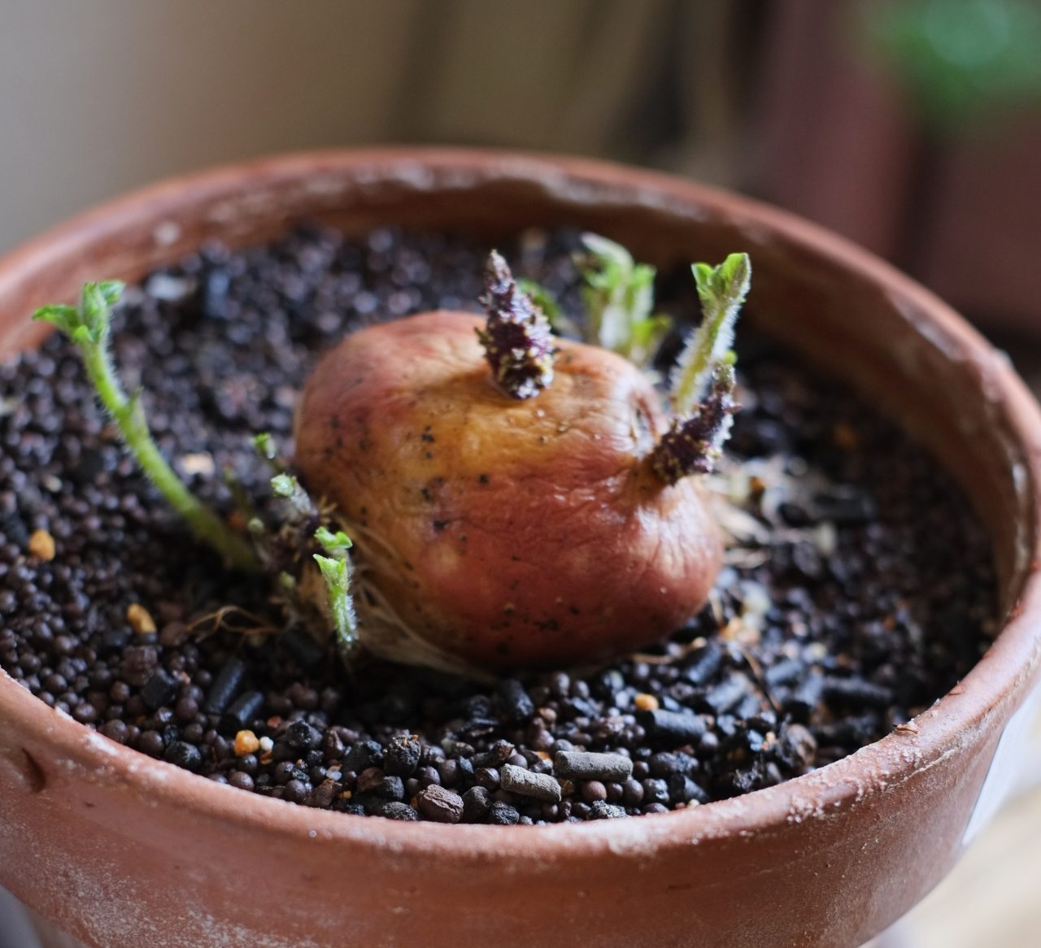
Could you estimate how far the sprouting potato is from the camera in mm?
267
Any idea how far the green shoot near column 132, row 415 is from the dark soil pellet near column 591, row 766 in mm?
88
What's the depth of the dark soil pellet near column 591, row 766 in this frame in mm?
261
For this image, determine the depth of the green shoot near column 132, row 415. In mm, please.
284
Estimate how far from the lens the surface at column 622, row 804 is. In mm, please.
261
the depth at the surface at column 947, row 652 in mm?
301
How far does the camera sit from the surface at column 179, row 395 in mm?
334
Please report the distance between the lens and the surface at column 538, row 550. In mm, please.
268
